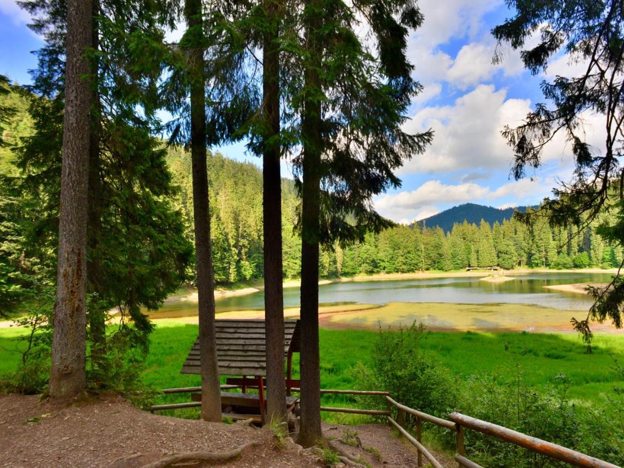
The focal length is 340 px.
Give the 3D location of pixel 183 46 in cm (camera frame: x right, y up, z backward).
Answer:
(-168, 246, -456)

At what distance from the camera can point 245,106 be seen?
5395mm

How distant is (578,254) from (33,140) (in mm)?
86900

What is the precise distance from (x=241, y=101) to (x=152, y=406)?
5517 millimetres

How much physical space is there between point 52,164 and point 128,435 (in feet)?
20.2

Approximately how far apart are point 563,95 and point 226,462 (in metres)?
7.35

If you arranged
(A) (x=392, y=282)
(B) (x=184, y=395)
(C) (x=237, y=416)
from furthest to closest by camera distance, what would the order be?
(A) (x=392, y=282) → (B) (x=184, y=395) → (C) (x=237, y=416)

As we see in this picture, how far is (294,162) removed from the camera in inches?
218

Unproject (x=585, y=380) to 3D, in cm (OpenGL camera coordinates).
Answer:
(982, -526, -1201)

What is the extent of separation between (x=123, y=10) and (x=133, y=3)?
29 centimetres

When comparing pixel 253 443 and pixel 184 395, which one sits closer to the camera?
pixel 253 443

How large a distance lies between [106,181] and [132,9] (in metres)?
3.42

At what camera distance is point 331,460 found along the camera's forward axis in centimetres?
419

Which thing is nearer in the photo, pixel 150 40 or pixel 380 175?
pixel 150 40

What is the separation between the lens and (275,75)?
479 centimetres

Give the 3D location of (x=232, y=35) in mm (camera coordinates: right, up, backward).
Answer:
(-962, 2413, -4212)

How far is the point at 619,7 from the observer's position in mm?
4722

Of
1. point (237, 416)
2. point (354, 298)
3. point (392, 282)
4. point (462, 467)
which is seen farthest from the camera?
point (392, 282)

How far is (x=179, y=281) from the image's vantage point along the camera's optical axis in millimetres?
8978

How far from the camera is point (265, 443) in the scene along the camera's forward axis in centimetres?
432

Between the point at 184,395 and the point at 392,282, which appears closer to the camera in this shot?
the point at 184,395

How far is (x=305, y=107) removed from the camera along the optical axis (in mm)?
4250

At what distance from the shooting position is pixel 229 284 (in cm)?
5229
